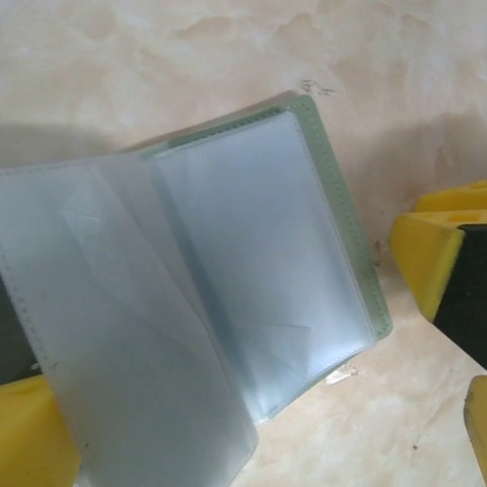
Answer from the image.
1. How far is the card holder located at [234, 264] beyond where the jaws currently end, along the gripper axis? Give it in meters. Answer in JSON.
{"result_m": 0.050}
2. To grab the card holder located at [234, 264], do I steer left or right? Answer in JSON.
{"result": "left"}
